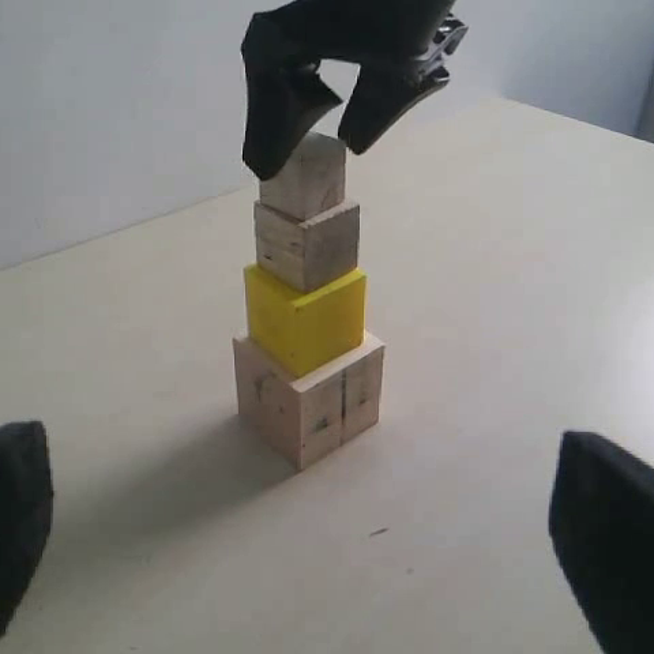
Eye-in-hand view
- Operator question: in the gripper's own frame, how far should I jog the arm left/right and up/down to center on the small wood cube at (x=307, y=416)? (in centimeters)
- right 0.2cm, then down 16.5cm
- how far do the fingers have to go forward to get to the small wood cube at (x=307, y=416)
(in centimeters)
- 29.9cm
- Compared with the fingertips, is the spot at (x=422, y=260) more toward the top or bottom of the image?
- top
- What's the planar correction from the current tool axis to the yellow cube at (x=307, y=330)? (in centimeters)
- right 0.2cm, then down 10.0cm
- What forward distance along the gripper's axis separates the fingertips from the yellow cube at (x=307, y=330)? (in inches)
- 11.7in
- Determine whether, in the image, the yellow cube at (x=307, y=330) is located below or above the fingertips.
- above
